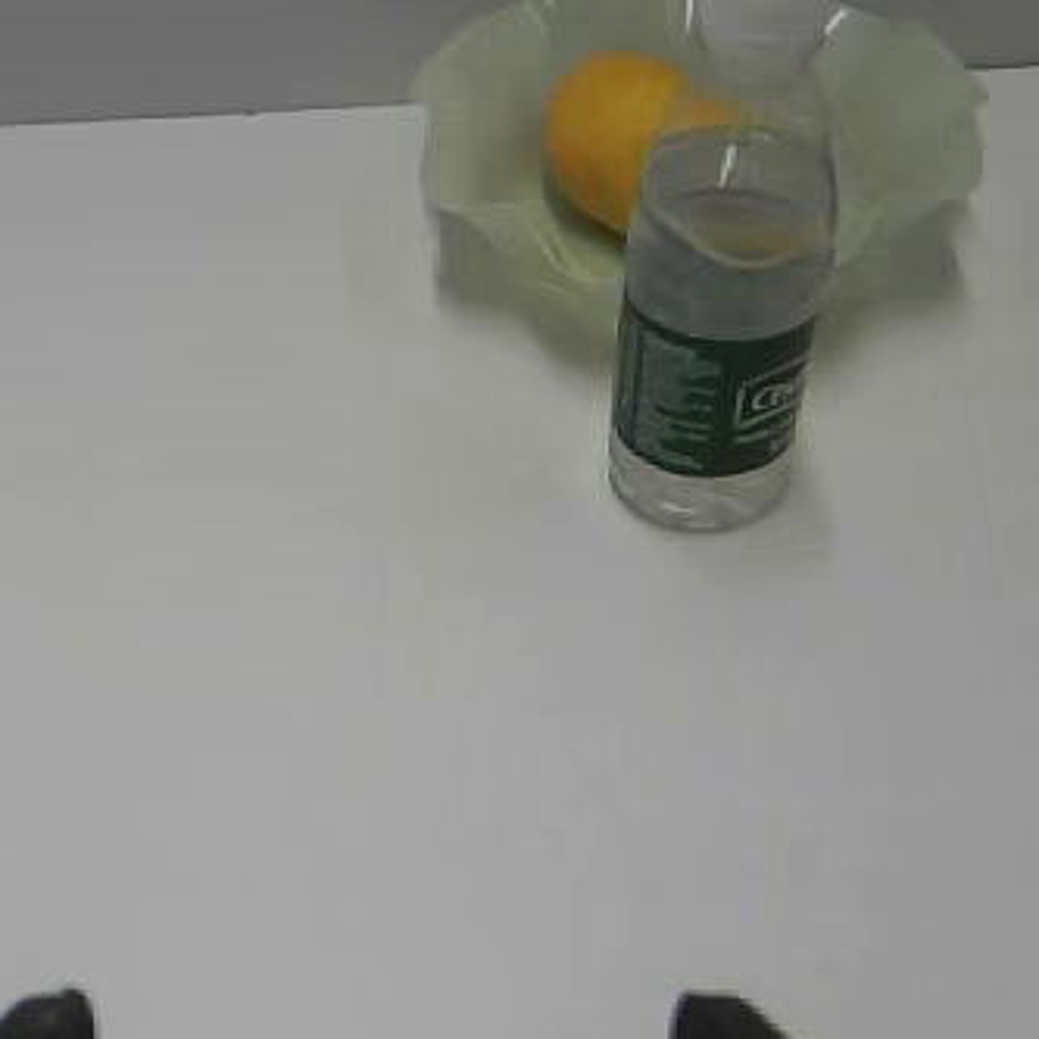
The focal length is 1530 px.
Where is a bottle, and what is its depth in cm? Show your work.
Location: (737, 201)
Edges: (628, 254), (830, 272)
Apparent size = √((830 − 628)² + (272 − 254)²) = 203 px
Real size ≈ 5.7 cm
Distance = focal length × real size / apparent size = 1530 × 5.7 / 203 = 43.0 cm
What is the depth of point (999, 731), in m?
0.44
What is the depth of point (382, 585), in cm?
49.3
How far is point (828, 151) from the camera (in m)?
0.43
